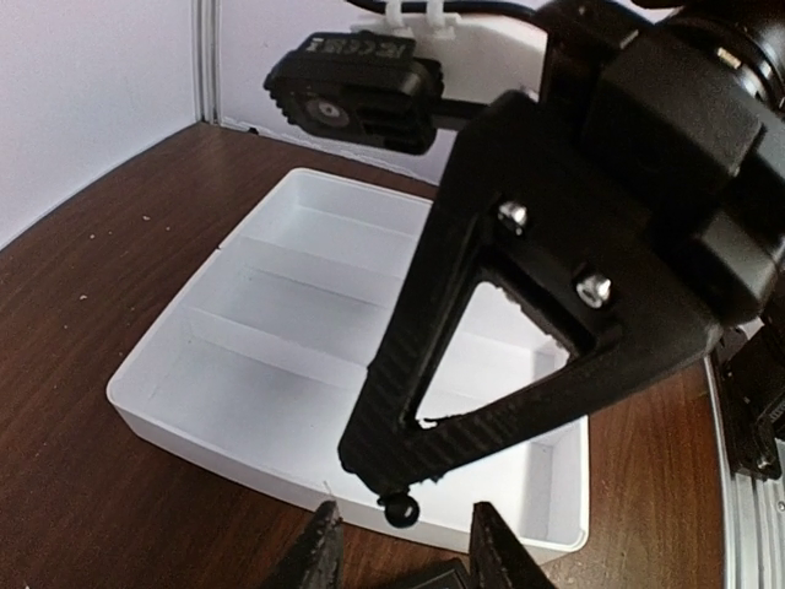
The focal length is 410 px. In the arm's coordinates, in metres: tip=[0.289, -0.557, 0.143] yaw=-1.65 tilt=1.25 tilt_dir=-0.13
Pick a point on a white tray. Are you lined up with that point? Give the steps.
White tray: at (243, 377)
Spot straight below the gripper: (407, 520)
Offset right in the picture ≈ -0.089 m
Offset up in the picture ≈ 0.119 m
Picture right, in the arm's axes = (cos(yaw), sin(yaw)) = (cos(-1.65), sin(-1.65)) = (-0.079, -0.997)
Picture up, in the arm's axes = (-sin(yaw), cos(yaw)) = (0.997, -0.079)
Move = offset right · picture right + offset up · picture up = -0.089 · (-0.079, -0.997) + 0.119 · (0.997, -0.079) = (0.126, 0.079) m
New position = tip + move = (0.289, -0.557) + (0.126, 0.079) = (0.415, -0.478) m
Length of the move = √(0.126² + 0.079²) = 0.149 m
Lined up (within 0.02 m)? 0.149 ≥ 0.02, so no
